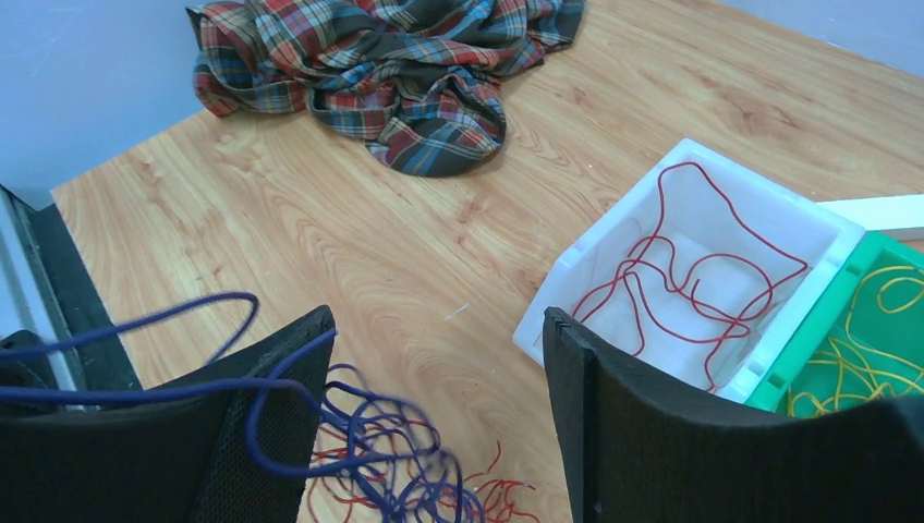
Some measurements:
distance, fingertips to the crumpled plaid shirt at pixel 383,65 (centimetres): 34.6
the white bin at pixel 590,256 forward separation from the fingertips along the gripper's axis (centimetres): 10.7
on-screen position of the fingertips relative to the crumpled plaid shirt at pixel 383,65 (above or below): below
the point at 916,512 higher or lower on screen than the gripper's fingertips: lower
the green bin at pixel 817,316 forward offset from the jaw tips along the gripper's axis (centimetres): 5.6
